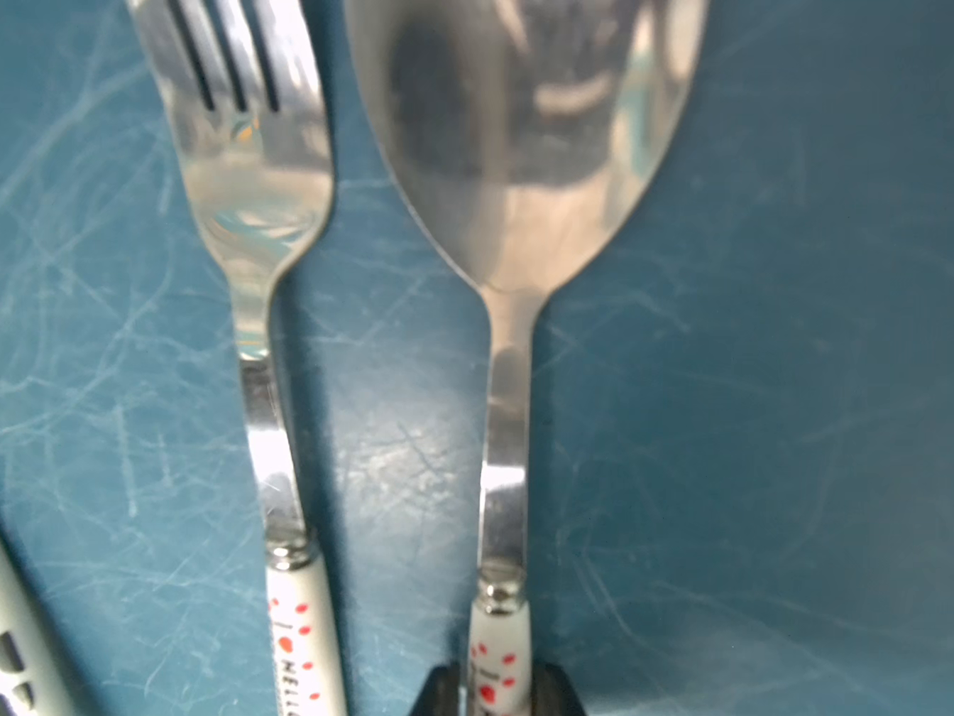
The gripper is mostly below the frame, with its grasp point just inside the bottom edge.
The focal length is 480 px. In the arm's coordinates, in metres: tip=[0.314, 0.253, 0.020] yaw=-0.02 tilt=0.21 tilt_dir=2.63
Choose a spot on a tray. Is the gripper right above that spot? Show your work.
Tray: at (861, 413)
Going straight down, the gripper lands at: (496, 693)
Error right in the image ~ 0.050 m
Error up in the image ~ 0.060 m
Image right, in the arm's axes = (cos(yaw), sin(yaw)) = (cos(-0.02), sin(-0.02)) = (1.000, -0.020)
Image up, in the arm's axes = (-sin(yaw), cos(yaw)) = (0.020, 1.000)
Move = error right * image right + error up * image up = 0.050 * (1.000, -0.020) + 0.060 * (0.020, 1.000) = (0.051, 0.059) m
Target = tip + move = (0.314, 0.253) + (0.051, 0.059) = (0.365, 0.312) m
Distance to move = sqrt(0.051**2 + 0.059**2) = 0.078 m
Lined up (within 0.02 m)? 0.078 >= 0.02, so no
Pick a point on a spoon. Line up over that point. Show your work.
Spoon: at (525, 99)
Going straight down, the gripper lands at: (496, 693)
Error right in the image ~ 0.003 m
Error up in the image ~ 0.095 m
Image right, in the arm's axes = (cos(yaw), sin(yaw)) = (cos(-0.02), sin(-0.02)) = (1.000, -0.020)
Image up, in the arm's axes = (-sin(yaw), cos(yaw)) = (0.020, 1.000)
Move = error right * image right + error up * image up = 0.003 * (1.000, -0.020) + 0.095 * (0.020, 1.000) = (0.005, 0.095) m
Target = tip + move = (0.314, 0.253) + (0.005, 0.095) = (0.319, 0.348) m
Distance to move = sqrt(0.005**2 + 0.095**2) = 0.095 m
Lined up already (within 0.02 m)? 0.095 >= 0.02, so no
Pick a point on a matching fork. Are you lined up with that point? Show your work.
Matching fork: at (231, 55)
Going straight down, the gripper lands at: (496, 693)
Error right in the image ~ -0.034 m
Error up in the image ~ 0.100 m
Image right, in the arm's axes = (cos(yaw), sin(yaw)) = (cos(-0.02), sin(-0.02)) = (1.000, -0.020)
Image up, in the arm's axes = (-sin(yaw), cos(yaw)) = (0.020, 1.000)
Move = error right * image right + error up * image up = -0.034 * (1.000, -0.020) + 0.100 * (0.020, 1.000) = (-0.032, 0.101) m
Target = tip + move = (0.314, 0.253) + (-0.032, 0.101) = (0.282, 0.354) m
Distance to move = sqrt((-0.032)**2 + 0.101**2) = 0.106 m
Lined up (within 0.02 m)? 0.106 >= 0.02, so no
